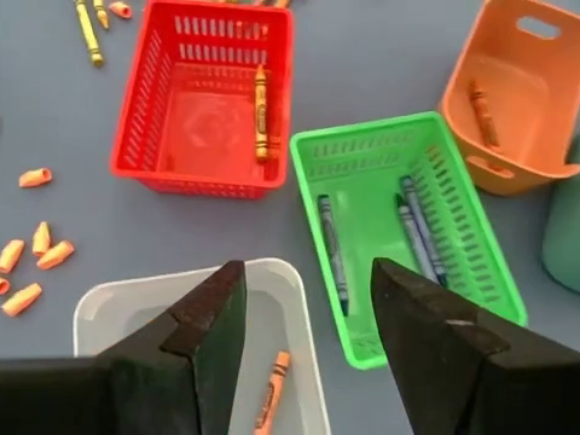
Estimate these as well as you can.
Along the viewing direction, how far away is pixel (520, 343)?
2.5 inches.
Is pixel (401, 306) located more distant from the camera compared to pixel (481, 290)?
No.
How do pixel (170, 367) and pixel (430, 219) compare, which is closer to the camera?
Pixel (170, 367).
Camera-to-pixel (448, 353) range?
2.7 inches.
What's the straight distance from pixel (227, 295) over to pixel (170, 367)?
1.1 inches.
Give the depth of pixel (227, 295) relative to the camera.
3.2 inches.
